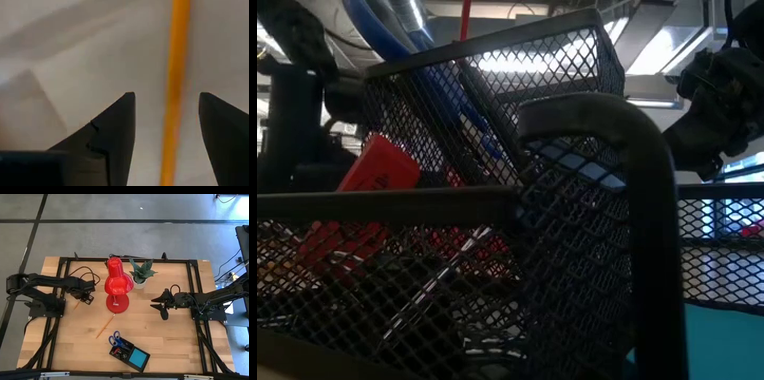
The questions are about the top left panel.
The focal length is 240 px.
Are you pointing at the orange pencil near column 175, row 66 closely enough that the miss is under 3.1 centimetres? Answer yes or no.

yes

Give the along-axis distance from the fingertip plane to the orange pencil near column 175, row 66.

0.4 inches

